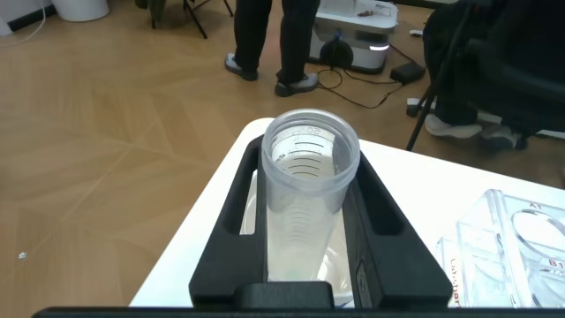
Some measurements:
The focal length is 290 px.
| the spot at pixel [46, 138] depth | 1.277 m. |
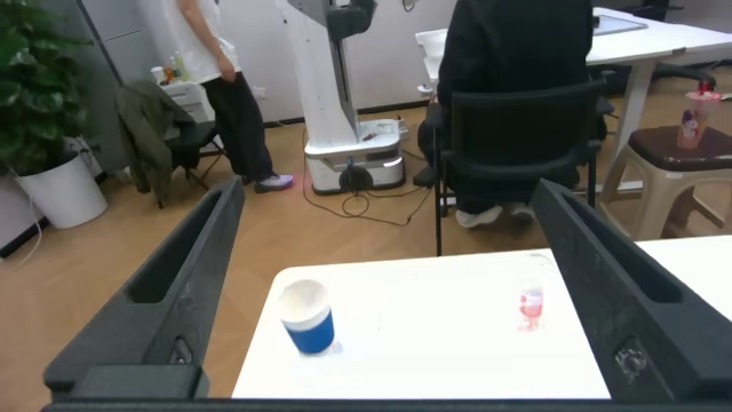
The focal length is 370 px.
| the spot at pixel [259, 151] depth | 2.291 m. |
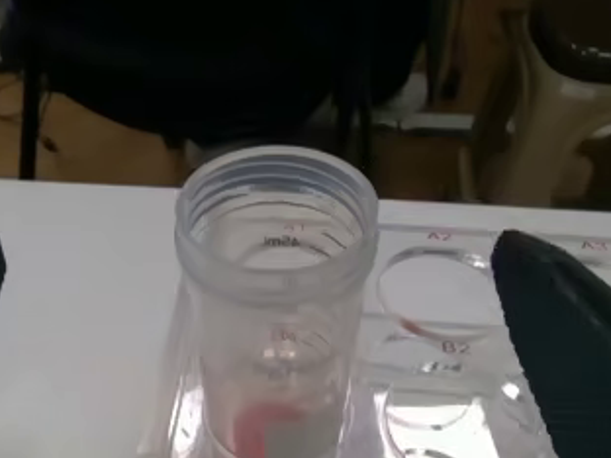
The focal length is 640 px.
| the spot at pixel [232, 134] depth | 0.896 m. |
